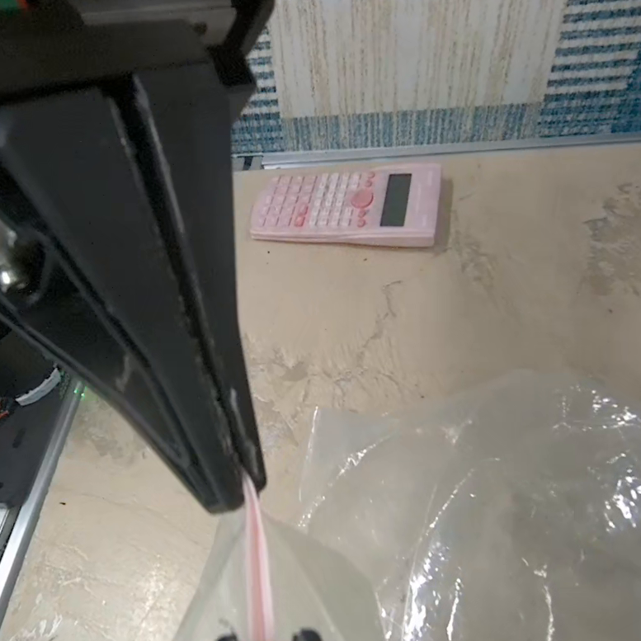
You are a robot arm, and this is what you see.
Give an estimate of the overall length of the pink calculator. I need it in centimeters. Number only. 15.4
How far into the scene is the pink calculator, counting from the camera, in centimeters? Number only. 45.3
